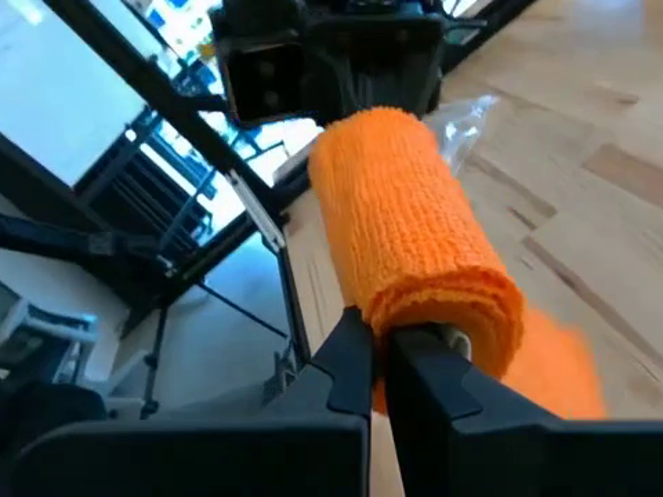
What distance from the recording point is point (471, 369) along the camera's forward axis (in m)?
0.073

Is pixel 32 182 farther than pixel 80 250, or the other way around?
pixel 32 182

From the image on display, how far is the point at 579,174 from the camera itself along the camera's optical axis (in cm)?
39.3

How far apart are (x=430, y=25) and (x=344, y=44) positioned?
0.035m

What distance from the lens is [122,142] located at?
266.2cm

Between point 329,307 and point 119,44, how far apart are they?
0.444 m

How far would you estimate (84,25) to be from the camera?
22.52 inches

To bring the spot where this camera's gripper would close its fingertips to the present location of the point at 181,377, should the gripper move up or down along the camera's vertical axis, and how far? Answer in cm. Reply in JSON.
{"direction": "down", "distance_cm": 62.4}

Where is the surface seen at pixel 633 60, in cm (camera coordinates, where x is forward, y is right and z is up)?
(44.5, 30.5, 19.1)

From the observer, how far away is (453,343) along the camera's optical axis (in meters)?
0.096

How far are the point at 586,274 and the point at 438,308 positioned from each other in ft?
0.944

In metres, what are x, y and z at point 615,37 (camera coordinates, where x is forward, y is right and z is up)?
(0.485, 0.313, 0.232)

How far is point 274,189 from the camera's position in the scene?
0.747 meters

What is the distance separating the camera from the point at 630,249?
0.318 m

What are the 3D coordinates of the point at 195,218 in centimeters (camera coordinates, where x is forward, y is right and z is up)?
(297.0, -89.6, 19.5)

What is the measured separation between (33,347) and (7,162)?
38.94 inches

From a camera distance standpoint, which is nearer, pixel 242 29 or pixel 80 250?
pixel 242 29

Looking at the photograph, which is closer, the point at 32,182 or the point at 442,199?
the point at 442,199

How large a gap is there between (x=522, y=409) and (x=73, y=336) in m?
2.390

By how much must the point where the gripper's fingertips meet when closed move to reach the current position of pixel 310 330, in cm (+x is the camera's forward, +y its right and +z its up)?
(39.1, -3.6, -7.3)

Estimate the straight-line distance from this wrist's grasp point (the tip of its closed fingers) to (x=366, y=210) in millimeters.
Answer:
29

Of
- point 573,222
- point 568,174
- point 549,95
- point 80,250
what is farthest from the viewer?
point 80,250

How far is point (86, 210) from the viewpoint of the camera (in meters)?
2.492

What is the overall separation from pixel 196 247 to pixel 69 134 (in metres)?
2.123

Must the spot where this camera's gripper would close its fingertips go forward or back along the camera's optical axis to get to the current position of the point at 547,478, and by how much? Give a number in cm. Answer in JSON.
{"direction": "back", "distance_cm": 7.2}

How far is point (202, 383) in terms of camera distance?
2.077 meters

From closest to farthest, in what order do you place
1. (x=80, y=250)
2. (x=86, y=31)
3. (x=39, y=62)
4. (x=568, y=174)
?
1. (x=568, y=174)
2. (x=86, y=31)
3. (x=80, y=250)
4. (x=39, y=62)
